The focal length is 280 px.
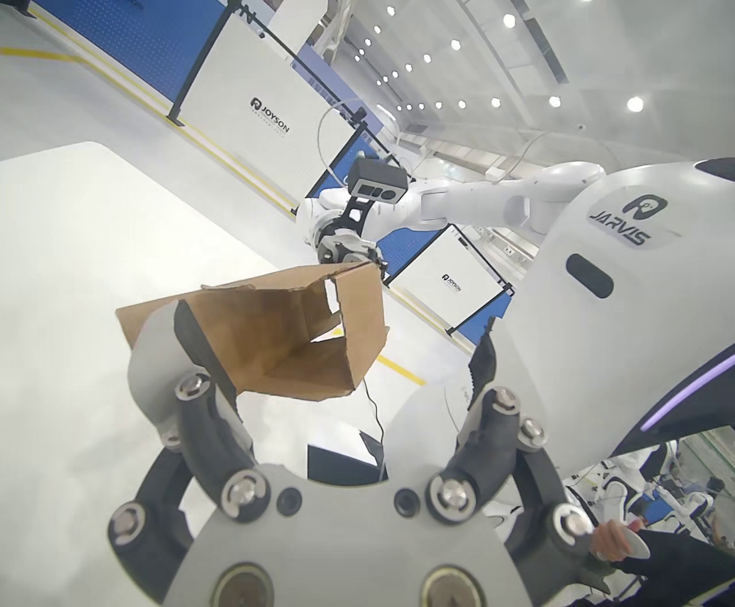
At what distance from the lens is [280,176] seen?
2807mm

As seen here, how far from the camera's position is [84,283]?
34.7cm

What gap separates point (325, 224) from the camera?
1.326 ft

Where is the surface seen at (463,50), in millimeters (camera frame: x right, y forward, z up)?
(2084, 4811, 4811)

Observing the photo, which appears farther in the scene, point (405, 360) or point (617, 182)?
point (405, 360)

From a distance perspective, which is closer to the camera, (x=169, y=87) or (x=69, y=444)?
(x=69, y=444)

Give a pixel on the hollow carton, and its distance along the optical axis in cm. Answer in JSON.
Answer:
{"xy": [274, 329], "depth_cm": 23.2}

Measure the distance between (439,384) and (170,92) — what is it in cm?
326.1

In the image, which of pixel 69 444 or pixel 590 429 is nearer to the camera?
pixel 69 444

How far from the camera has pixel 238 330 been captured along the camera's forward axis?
198 millimetres

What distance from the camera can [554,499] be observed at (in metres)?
0.064

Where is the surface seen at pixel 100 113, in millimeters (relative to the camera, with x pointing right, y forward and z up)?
(-1731, 1723, 1341)

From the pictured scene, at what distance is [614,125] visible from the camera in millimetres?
3889

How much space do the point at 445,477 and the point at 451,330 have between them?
14.480ft

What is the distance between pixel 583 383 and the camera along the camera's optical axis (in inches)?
10.99

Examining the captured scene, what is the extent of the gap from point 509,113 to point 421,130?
2.024 meters

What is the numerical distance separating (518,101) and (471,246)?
3841 millimetres

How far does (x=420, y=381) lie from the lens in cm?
247.1
